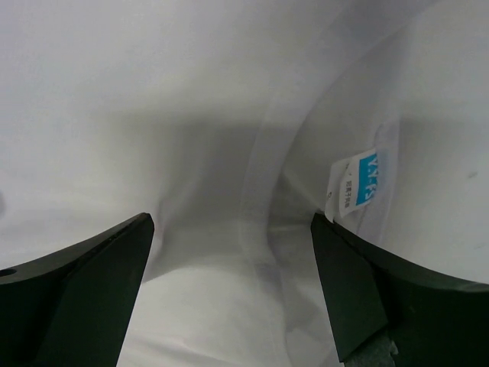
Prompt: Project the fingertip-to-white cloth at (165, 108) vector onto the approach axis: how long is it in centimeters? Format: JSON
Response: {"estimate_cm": 2.5}

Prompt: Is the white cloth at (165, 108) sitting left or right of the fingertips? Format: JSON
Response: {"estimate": "left"}

